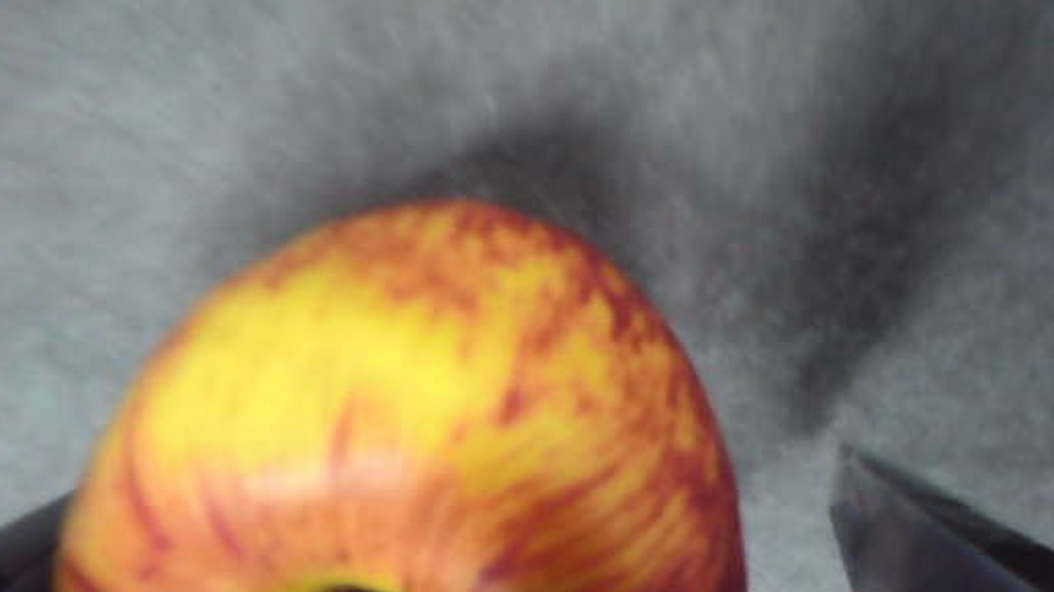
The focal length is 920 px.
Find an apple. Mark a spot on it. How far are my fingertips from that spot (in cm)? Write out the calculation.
Where the fingertips would meet: at (514, 468), depth ≈ 13.4 cm
Apple: at (398, 480), depth ≈ 7.4 cm
Ahead = object depth - fingertip depth = 7.4 - 13.4 = -6.0 cm
Right of the fingertips ≈ -0.9 cm
Down from the fingertips ≈ -1.1 cm
Total distance = sqrt(ahead^2 + right^2 + down^2) = sqrt((-6.0)^2 + (-0.9)^2 + (-1.1)^2) = 6.2 cm
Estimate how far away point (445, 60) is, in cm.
12.9
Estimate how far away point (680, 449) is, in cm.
8.3
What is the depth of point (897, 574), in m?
0.114
